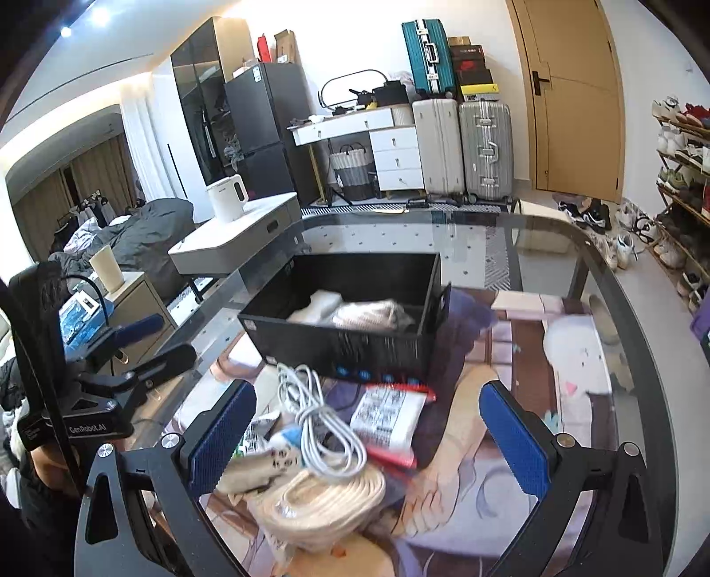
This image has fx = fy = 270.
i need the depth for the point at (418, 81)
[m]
~1.326 m.

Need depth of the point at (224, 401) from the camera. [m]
~0.085 m.

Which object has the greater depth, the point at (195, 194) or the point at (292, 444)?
The point at (195, 194).

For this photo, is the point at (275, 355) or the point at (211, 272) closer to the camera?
The point at (275, 355).

